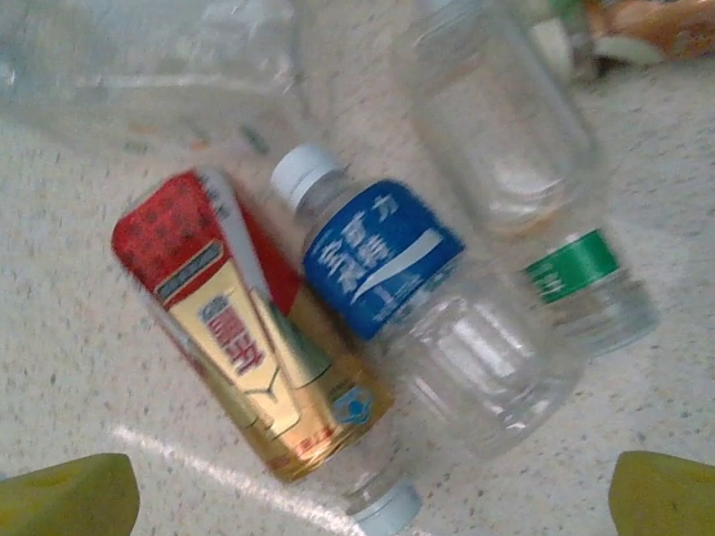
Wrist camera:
<question>Filling the blank in 'the blue-labelled bottle at [394, 269] is to the ___ of the red-and-gold bottle at [249, 334]', which word makes it true, right or left?</question>
<answer>right</answer>
<question>If a sideways scanning beam hits the blue-labelled bottle at [394, 269] after the red-and-gold bottle at [249, 334], is it travelling toward the left or right?</question>
<answer>right</answer>
